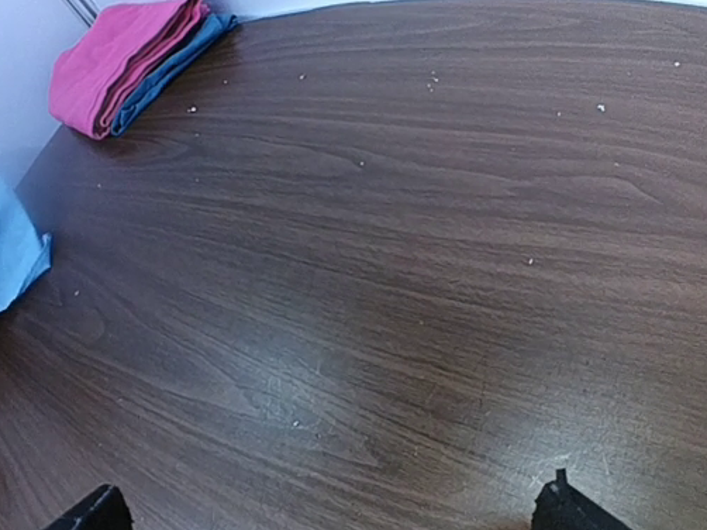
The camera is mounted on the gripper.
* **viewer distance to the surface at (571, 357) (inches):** 8.8
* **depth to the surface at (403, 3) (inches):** 18.0
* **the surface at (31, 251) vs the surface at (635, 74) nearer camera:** surface at (635, 74)
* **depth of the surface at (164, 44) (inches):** 21.3
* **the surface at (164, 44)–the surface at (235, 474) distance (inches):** 20.9
